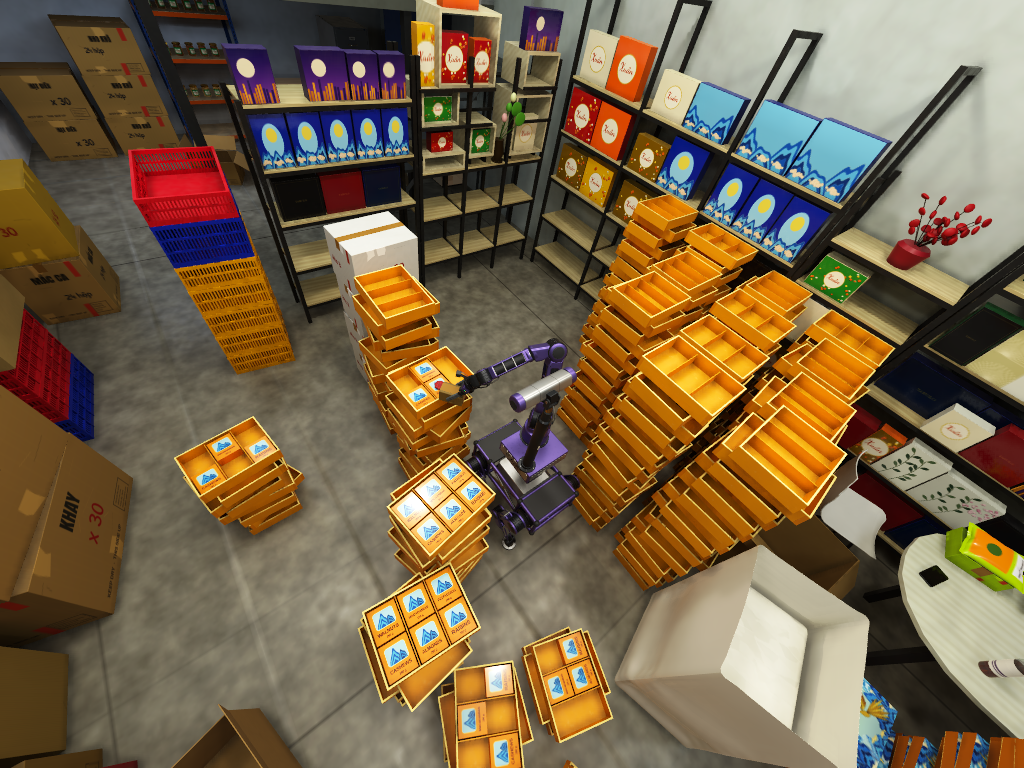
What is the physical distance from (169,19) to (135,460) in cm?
552.6

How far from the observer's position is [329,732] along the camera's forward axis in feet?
5.977

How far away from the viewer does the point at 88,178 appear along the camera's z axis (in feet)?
14.088

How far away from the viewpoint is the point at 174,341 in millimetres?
3091

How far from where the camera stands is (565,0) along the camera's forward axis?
339.1 centimetres

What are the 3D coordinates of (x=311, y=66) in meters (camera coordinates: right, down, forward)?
(-1.193, -1.890, 2.271)

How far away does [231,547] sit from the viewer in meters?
2.241

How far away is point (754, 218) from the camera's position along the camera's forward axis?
260.8 centimetres

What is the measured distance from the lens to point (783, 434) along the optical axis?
5.193 feet

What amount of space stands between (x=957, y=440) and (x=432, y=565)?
3.043 meters

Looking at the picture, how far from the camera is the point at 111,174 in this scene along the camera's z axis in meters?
4.411

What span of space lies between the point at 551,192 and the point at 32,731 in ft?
17.057

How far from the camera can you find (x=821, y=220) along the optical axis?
7.631 feet

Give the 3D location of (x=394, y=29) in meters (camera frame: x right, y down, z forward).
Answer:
(-1.476, -4.453, 4.792)

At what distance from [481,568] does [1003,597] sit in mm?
2781

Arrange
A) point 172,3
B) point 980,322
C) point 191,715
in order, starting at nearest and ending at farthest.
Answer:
point 191,715, point 980,322, point 172,3

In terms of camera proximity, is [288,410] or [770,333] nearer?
[770,333]

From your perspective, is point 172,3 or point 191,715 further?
point 172,3

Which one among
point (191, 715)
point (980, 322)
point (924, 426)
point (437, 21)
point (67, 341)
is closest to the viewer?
point (191, 715)

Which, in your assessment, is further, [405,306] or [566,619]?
[566,619]

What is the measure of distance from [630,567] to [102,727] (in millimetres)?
2738

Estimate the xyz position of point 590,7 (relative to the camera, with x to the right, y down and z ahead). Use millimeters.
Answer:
(602, -2888, 2926)

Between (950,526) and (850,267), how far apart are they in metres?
1.755
